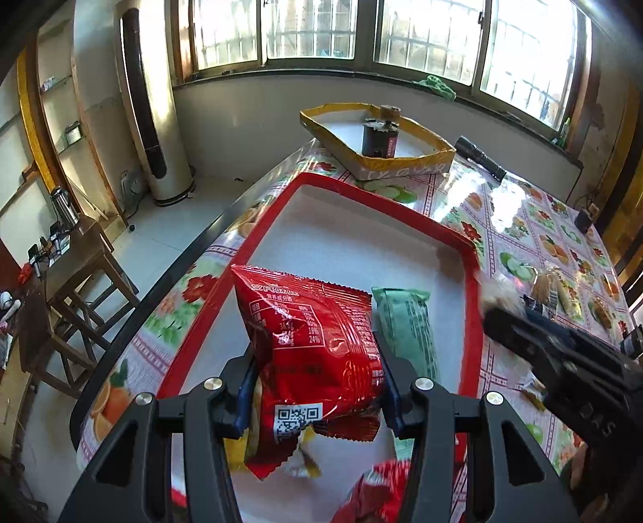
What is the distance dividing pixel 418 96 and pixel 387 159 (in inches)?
40.83

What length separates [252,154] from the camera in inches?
60.53

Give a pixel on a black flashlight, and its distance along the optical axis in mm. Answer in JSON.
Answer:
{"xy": [480, 155], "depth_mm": 470}

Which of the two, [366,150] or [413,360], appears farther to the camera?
[366,150]

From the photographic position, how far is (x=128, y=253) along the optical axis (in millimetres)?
1301

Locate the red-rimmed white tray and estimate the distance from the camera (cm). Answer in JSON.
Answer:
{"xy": [362, 225], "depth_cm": 23.8}

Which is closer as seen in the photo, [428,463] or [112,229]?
[428,463]

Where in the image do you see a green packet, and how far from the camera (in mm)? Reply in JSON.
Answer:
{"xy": [406, 326], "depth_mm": 168}

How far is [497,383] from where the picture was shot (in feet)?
0.599

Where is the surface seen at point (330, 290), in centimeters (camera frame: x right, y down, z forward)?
(0.5, 0.8, 10.8)

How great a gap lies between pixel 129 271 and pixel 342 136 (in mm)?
1471

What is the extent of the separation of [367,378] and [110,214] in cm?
209.3

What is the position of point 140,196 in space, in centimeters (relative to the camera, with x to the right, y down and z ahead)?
(-149.8, -63.6, 161.6)

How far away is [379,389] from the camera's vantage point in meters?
0.084

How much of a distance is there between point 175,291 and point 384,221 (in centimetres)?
21.6

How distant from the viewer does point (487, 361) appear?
0.645ft

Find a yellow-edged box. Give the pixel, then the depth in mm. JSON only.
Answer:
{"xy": [422, 165], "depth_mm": 319}

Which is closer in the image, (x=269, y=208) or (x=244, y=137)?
(x=269, y=208)

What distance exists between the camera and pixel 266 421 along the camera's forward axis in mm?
70

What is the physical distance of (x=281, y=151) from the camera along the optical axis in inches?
57.20

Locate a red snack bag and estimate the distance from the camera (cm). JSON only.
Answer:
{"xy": [314, 342], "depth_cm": 8.1}

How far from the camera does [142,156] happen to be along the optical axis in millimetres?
1278
